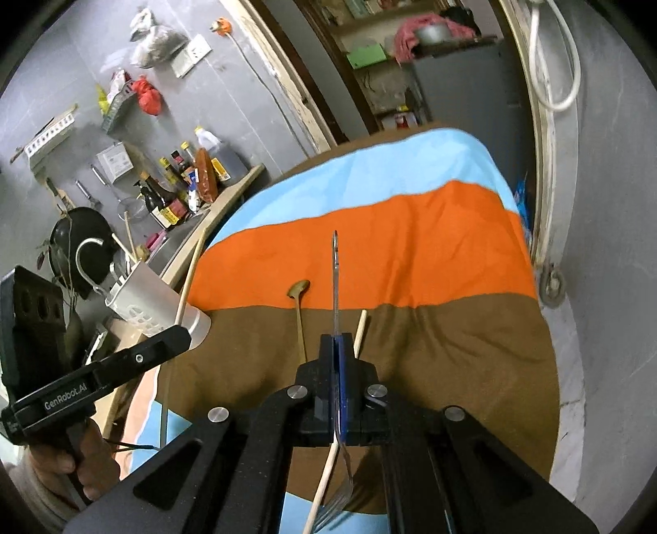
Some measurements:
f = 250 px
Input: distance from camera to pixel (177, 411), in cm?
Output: 22.6 centimetres, roughly.
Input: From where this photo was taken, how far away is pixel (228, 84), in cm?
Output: Estimated at 57.6 centimetres.
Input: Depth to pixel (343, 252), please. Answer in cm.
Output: Looks like 27.9 centimetres.
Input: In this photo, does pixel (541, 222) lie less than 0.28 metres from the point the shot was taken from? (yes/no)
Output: No
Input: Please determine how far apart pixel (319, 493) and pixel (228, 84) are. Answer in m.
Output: roughly 0.932 metres
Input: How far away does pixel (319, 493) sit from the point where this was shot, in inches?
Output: Around 4.7 inches.
